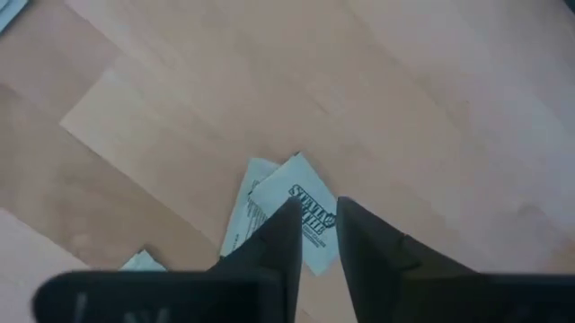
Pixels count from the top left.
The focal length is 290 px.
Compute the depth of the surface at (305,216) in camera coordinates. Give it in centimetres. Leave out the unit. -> 16.4
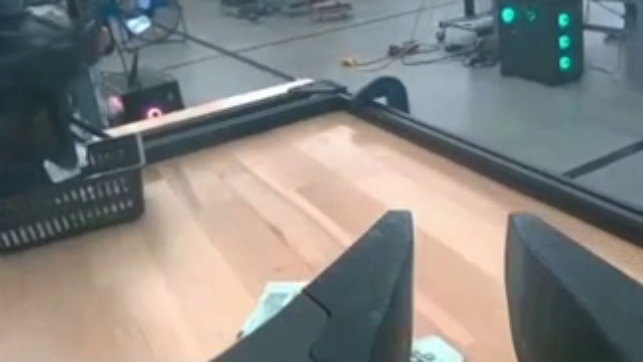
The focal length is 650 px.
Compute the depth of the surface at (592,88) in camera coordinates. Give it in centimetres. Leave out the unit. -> 324.7
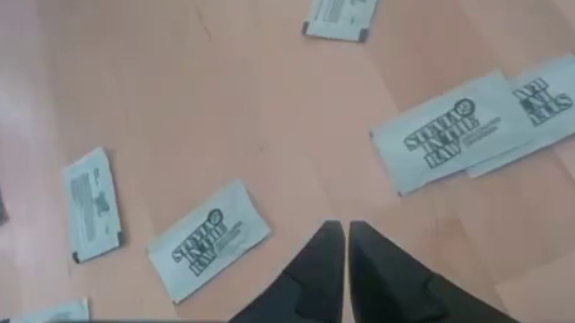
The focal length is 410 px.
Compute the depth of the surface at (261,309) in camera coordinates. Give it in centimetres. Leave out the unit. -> 6.2
